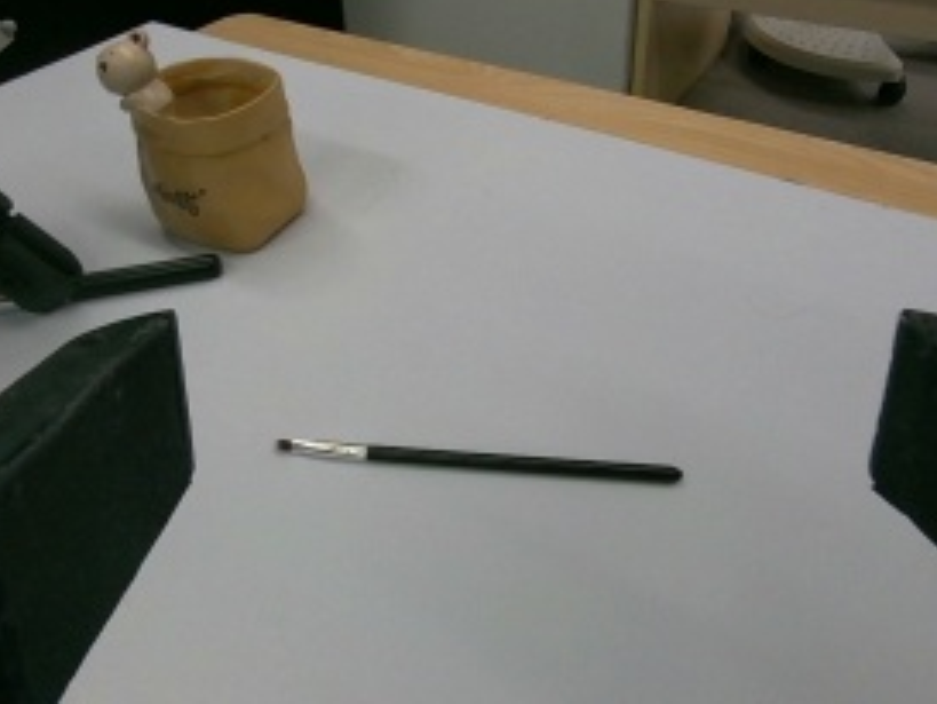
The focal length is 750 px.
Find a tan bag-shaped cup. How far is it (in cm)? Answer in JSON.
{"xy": [224, 176], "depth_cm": 35.8}
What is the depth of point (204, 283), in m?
0.368
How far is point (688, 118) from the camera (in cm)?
51.1
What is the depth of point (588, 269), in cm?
36.0
